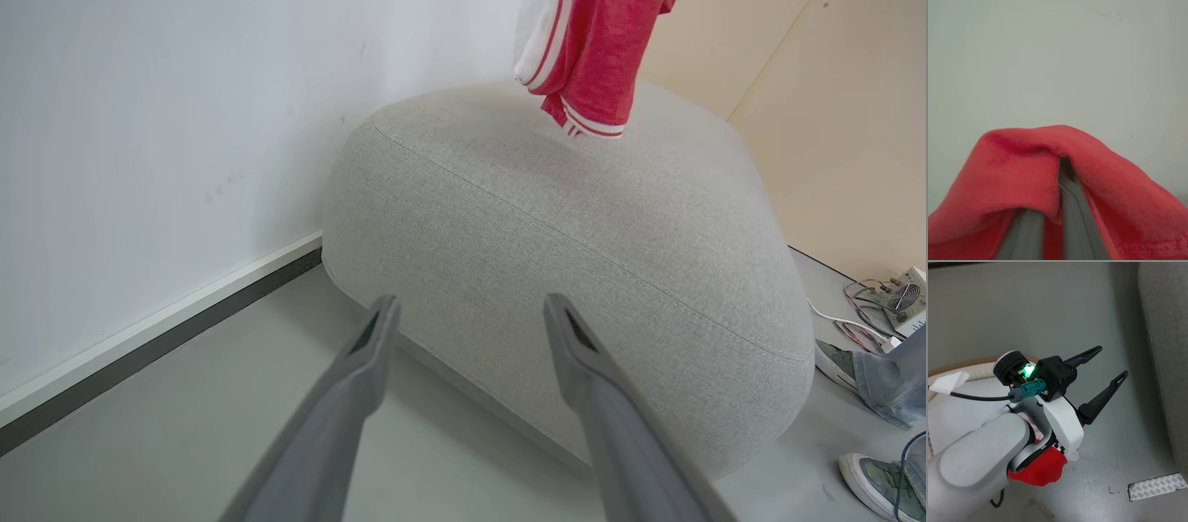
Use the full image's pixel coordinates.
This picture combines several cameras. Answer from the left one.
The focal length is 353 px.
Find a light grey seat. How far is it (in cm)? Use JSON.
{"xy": [579, 254], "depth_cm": 32.3}
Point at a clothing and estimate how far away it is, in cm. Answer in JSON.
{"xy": [586, 64], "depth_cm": 29.6}
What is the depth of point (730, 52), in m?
1.05
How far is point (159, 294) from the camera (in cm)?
41.2
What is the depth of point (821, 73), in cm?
95.9
